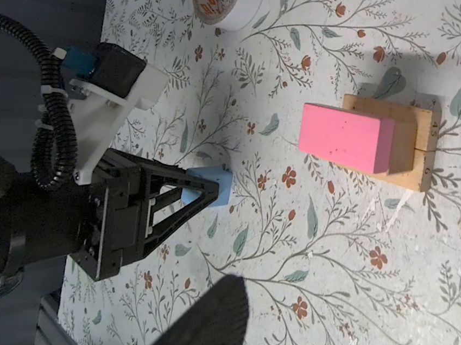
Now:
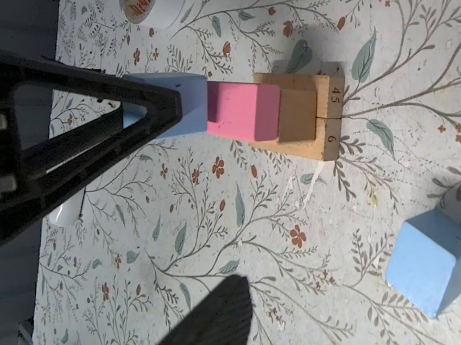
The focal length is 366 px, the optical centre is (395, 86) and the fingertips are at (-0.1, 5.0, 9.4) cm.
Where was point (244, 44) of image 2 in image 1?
[327, 61]
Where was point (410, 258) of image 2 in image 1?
out of view
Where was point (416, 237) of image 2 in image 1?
out of view
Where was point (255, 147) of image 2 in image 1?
[334, 165]
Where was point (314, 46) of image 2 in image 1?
[408, 75]
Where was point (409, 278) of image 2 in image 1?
out of view
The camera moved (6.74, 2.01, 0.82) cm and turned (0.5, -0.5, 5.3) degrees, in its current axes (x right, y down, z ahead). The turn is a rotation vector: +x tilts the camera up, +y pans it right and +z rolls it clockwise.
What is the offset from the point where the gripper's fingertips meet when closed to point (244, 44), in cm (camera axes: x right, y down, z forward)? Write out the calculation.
In image 1: (327, 61)
Lens distortion: small
Corrected for the turn = (327, 61) rotated by (-0.5, 0.5, -5.3) degrees = (328, 70)
Parallax in x = 328 - 244 = 84 px
Pixels from centre = 328 - 395 = -67 px
Depth = (focal length · move right - pixels from centre · move ahead) / parallax = (366 · 6.74 - (-67) · 0.82) / 84 = (2466.84 - (-54.94)) / 84 = 2521.78 / 84 = 30.0 cm
Right of the camera ≈ -12.4 cm
Down from the camera ≈ -3.2 cm
From the fingertips = (right, down, depth) - fingertips = (-12.4, -3.2, 30.0) - (-0.1, 5.0, 9.4) = (-12.3, -8.2, 20.6) cm
Between the fingers? no
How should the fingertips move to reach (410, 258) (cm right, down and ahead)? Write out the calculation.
In image 1: out of view, so can't triangulate
Depth ≈ 16.6 cm
Right of the camera ≈ 0.7 cm
Down from the camera ≈ 7.3 cm
From the fingertips = (right, down, depth) - fingertips = (0.7, 7.3, 16.6) - (-0.1, 5.0, 9.4) = (0.8, 2.3, 7.2) cm
Between the fingers? no
